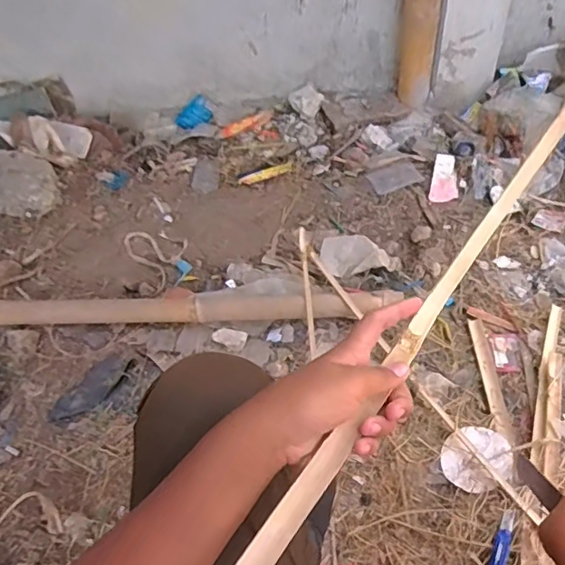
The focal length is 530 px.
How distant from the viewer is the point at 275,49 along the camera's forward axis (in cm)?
149.3

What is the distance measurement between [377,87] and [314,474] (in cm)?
138.7

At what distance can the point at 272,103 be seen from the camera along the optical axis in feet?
5.16

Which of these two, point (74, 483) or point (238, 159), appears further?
point (238, 159)

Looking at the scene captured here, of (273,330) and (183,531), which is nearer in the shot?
(183,531)

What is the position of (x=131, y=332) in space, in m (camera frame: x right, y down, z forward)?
(-0.290, 0.117, 1.118)

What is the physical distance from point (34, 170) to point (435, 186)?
0.92m

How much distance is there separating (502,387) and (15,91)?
135.2 centimetres

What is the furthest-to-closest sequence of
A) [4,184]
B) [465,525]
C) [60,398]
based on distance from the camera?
[4,184], [60,398], [465,525]

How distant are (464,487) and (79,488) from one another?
0.65m

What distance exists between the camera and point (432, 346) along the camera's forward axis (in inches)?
40.42

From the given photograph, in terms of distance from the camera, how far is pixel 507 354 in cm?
99.5

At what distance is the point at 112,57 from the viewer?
1496 mm

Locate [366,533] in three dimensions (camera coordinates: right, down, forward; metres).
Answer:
(0.137, 0.410, 0.779)

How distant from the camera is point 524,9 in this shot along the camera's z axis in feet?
4.79

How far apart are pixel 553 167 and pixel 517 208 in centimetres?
13.4

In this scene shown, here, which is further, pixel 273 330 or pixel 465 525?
pixel 273 330

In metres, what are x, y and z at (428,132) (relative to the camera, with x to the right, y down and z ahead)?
(0.403, -0.375, 1.469)

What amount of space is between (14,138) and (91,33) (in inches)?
11.84

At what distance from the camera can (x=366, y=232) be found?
128.8 cm

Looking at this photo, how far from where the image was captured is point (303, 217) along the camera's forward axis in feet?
4.35

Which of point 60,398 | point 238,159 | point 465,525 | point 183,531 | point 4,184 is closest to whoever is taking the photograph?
point 183,531

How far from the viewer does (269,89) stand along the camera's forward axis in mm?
1551
